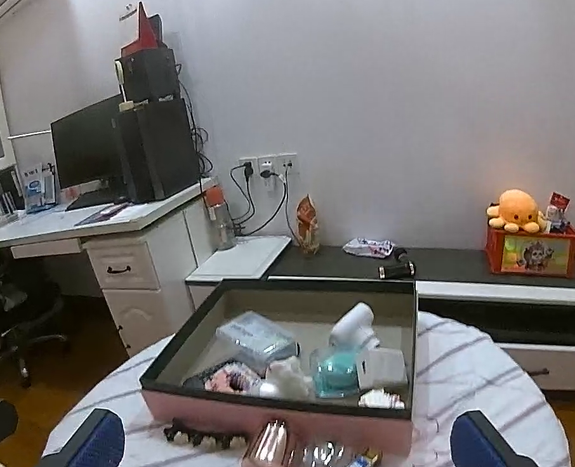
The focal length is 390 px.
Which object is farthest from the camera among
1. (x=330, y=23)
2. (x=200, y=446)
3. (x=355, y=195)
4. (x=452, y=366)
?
(x=355, y=195)

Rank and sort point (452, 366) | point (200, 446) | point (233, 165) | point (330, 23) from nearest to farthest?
point (200, 446)
point (452, 366)
point (330, 23)
point (233, 165)

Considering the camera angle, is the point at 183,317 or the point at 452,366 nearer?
the point at 452,366

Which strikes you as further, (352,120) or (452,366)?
(352,120)

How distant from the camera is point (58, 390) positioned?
1517mm

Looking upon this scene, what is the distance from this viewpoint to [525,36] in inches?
43.31

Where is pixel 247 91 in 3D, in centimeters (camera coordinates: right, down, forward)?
(-15.9, -58.1, 151.5)

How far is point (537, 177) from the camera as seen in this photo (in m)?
1.259

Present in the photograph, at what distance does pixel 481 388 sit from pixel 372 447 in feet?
0.477

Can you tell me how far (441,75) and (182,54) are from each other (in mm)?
1043

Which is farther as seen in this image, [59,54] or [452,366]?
[59,54]

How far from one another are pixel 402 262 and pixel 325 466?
1.094 metres

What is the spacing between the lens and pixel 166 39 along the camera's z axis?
5.007 feet

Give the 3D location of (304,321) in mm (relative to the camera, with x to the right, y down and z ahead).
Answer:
(25, 123, 540)

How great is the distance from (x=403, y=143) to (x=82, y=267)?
6.350 feet

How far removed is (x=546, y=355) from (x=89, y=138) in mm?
2039

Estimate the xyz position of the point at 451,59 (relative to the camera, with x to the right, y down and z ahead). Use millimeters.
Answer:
(580, -654, 1232)

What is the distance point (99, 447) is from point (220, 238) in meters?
1.571

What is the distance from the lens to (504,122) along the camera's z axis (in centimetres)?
124.3

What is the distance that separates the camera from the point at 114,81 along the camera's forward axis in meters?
1.683

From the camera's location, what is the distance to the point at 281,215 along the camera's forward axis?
165.4 cm

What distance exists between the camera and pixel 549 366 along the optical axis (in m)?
1.037

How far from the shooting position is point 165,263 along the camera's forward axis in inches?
52.74
